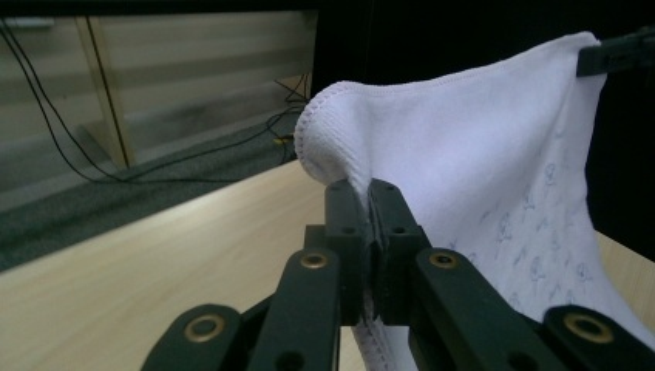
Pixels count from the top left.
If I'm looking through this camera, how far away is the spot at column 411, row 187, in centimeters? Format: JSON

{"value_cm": 15.9}

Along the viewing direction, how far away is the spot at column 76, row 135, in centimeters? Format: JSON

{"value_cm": 145.1}

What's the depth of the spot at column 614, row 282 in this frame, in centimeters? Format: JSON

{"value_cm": 42.9}

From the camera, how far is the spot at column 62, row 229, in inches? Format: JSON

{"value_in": 44.1}

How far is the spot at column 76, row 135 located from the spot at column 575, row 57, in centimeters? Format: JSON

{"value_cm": 175.8}

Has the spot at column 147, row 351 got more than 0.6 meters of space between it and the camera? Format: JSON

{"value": false}

